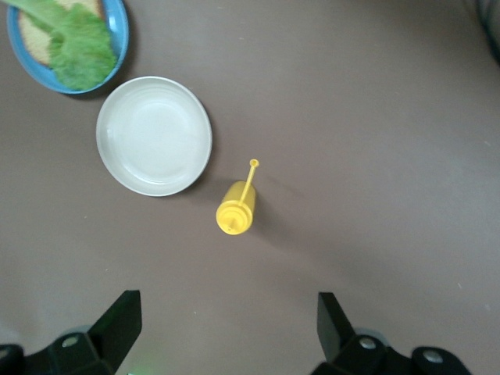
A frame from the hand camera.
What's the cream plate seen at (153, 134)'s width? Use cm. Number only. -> 19.8
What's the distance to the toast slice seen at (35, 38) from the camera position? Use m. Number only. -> 0.490
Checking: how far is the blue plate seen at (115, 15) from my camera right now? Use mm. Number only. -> 483
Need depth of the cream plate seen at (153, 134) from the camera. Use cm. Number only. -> 52.3
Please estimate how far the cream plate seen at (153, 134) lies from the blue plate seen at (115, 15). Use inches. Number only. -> 7.8
